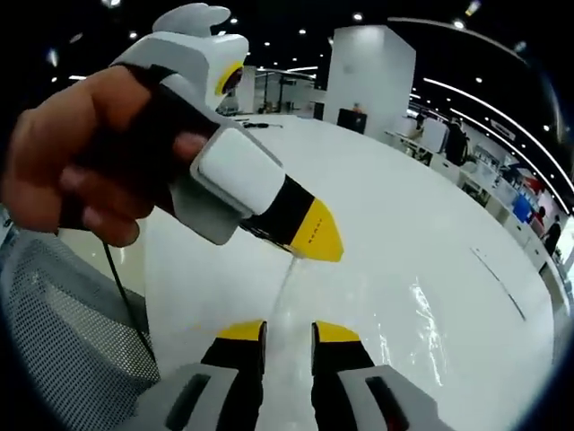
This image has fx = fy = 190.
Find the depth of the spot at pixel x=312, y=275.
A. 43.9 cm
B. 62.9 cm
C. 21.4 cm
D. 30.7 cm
C.

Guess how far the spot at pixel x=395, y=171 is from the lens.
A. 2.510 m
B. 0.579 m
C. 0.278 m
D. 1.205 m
B.

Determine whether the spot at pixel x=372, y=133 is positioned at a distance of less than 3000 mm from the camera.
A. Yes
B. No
A.

